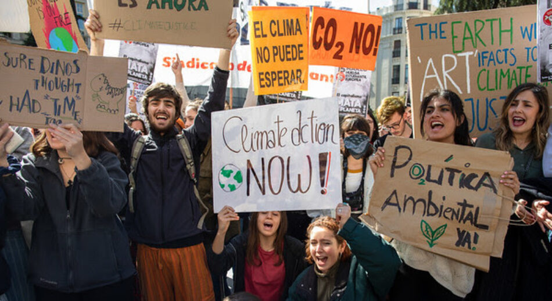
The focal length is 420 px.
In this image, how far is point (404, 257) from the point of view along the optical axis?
85.4 inches

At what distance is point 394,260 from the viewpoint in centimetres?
212

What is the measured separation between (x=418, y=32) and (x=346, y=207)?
1616 millimetres

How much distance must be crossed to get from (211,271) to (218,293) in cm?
79

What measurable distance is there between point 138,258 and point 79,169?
37.0 inches

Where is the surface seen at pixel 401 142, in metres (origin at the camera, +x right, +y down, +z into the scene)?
(0.65, -0.04, 2.18)

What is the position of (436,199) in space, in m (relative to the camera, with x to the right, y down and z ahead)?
(0.81, 0.25, 2.13)

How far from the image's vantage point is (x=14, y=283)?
2484 mm

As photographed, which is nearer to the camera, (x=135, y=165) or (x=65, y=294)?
(x=65, y=294)

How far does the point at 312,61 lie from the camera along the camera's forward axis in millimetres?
4422

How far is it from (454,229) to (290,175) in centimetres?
98

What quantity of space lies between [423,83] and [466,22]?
588mm

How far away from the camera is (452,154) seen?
83.3 inches

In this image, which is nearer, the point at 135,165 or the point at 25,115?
the point at 25,115

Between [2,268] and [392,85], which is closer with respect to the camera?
[2,268]

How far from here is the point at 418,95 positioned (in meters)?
3.03

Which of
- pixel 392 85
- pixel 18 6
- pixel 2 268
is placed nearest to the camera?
pixel 2 268

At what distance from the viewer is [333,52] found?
4453 millimetres

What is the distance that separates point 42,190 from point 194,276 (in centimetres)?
107

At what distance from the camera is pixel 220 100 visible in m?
2.91

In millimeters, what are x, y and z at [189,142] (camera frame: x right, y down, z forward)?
(-599, -58, 2893)

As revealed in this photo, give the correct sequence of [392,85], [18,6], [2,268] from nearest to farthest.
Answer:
[2,268] → [18,6] → [392,85]

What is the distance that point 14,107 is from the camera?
2287 mm
